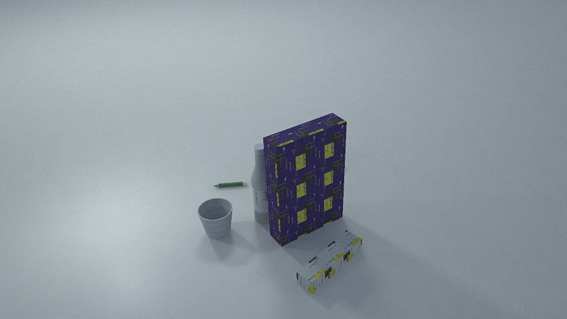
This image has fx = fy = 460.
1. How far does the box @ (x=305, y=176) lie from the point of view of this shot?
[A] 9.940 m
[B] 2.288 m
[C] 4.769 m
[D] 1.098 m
D
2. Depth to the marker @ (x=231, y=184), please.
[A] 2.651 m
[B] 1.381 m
B
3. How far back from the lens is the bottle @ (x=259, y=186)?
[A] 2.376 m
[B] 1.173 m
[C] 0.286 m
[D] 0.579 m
B
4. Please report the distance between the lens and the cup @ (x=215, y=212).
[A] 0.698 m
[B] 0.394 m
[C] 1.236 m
C
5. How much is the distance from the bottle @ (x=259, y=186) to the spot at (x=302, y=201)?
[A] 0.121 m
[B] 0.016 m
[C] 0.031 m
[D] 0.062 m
A
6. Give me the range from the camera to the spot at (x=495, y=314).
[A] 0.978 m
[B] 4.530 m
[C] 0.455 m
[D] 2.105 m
A
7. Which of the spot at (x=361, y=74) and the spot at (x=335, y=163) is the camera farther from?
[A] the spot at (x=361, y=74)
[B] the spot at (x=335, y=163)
A
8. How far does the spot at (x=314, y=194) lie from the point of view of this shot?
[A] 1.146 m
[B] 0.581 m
A
